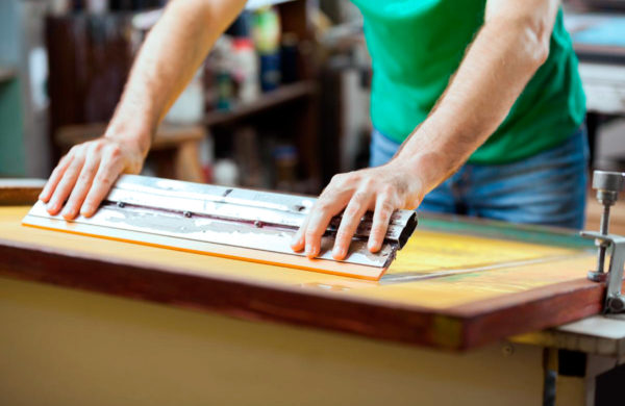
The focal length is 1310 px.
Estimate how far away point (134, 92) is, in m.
1.954
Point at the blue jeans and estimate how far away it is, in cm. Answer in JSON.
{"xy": [511, 184], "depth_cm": 210.9}
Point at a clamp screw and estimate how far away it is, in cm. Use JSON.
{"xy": [606, 200], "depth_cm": 147.5}
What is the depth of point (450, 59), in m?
2.067
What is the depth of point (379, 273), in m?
1.483
